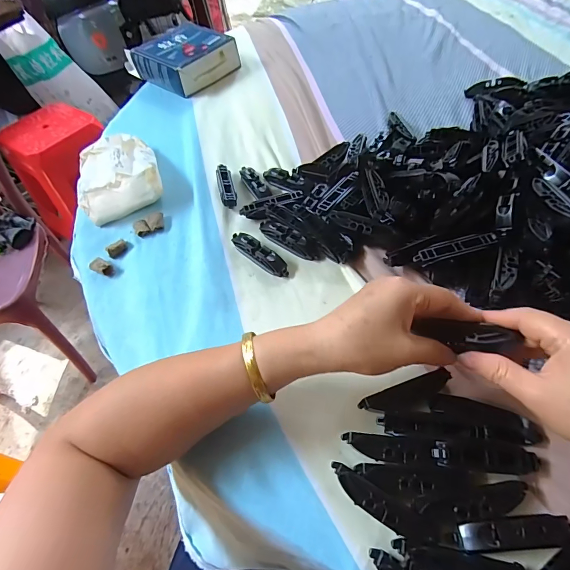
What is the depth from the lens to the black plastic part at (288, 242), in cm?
41.0
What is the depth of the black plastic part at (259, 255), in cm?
40.1
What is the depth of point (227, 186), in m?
0.46
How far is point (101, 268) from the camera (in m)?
0.41
